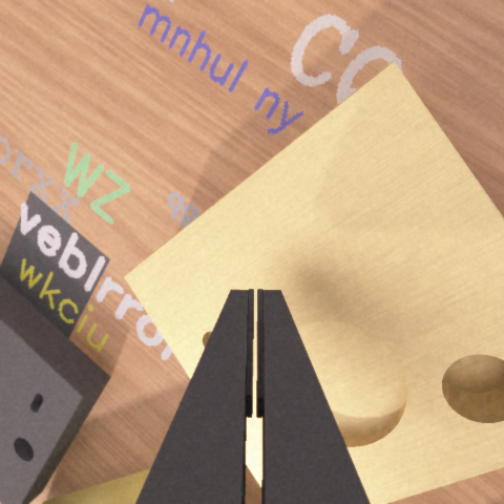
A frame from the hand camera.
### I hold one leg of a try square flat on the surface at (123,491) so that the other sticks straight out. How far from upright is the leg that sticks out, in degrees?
90

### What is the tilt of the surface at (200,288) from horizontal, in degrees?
0

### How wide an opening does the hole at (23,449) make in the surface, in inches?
0.6

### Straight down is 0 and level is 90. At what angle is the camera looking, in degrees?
24

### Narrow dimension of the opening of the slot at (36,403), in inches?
0.2

